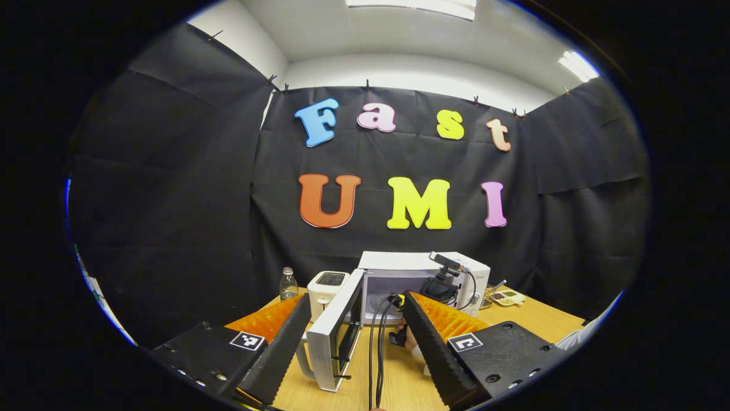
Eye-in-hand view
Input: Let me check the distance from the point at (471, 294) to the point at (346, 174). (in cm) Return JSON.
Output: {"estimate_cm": 78.1}
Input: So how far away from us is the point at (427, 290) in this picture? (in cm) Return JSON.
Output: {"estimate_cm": 39.8}
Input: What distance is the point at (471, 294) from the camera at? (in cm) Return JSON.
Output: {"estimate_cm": 43.4}
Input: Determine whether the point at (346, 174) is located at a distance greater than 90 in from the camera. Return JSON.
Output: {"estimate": false}
